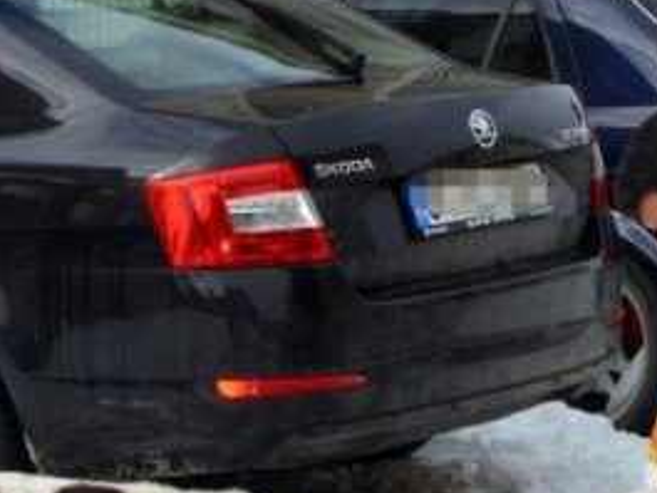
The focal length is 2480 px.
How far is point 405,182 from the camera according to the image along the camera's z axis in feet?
19.8

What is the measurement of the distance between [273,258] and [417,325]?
1.46 ft

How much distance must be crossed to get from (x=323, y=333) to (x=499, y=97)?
998 millimetres

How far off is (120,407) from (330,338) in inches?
20.7

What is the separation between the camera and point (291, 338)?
5.79 meters

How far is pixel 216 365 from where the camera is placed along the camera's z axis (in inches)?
227

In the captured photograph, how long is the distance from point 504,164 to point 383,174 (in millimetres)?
497

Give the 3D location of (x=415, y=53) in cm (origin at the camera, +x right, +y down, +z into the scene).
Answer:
(24, -54, 698)

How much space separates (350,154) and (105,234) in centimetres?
61

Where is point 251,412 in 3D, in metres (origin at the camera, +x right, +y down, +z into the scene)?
(-0.18, 0.39, 5.80)

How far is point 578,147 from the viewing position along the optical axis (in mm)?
6695

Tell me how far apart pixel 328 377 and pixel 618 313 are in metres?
1.27

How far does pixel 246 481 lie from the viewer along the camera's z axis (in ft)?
23.8

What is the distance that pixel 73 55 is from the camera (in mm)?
6182

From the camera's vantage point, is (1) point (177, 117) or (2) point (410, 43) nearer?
(1) point (177, 117)

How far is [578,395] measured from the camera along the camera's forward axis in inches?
291

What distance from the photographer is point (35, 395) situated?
19.5ft

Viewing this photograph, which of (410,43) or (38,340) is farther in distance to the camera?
(410,43)

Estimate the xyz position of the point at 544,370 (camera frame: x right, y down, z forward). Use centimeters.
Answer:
(56, 32, 642)

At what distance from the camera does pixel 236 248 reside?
5.76 meters
